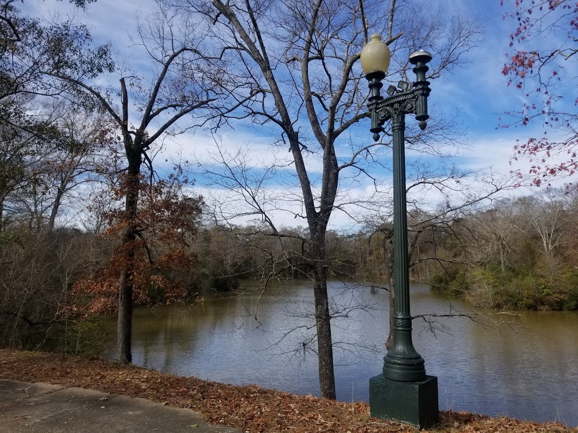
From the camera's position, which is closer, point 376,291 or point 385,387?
point 385,387

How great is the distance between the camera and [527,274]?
29922 millimetres

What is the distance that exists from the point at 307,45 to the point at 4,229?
1217cm

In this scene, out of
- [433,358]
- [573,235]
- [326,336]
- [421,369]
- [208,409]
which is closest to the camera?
[421,369]

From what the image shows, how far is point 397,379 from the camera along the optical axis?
4363 millimetres

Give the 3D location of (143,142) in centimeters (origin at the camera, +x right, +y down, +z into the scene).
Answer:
(-357, -182, 1060)

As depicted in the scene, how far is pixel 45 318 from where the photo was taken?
1496 centimetres

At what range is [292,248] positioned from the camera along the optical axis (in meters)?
9.23

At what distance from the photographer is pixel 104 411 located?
16.8ft

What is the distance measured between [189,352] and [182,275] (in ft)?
9.69

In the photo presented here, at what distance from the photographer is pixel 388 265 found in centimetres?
1024

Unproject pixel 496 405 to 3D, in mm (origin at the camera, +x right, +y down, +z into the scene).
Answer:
(5272, 4813, 11016)

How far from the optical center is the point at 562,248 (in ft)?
107

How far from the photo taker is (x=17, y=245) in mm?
14328

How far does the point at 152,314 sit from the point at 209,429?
22.0m

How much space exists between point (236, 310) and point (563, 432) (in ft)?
73.6

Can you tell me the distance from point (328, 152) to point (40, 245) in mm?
11659

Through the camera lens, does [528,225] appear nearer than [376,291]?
No

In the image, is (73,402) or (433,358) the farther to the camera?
(433,358)

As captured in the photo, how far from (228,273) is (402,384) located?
18.1ft

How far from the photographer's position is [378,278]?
10883 millimetres

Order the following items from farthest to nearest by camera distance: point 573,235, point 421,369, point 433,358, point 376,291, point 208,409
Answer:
point 573,235 > point 433,358 > point 376,291 > point 208,409 > point 421,369

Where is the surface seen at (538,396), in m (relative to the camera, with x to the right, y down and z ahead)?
(6.72, 4.85, 11.66)
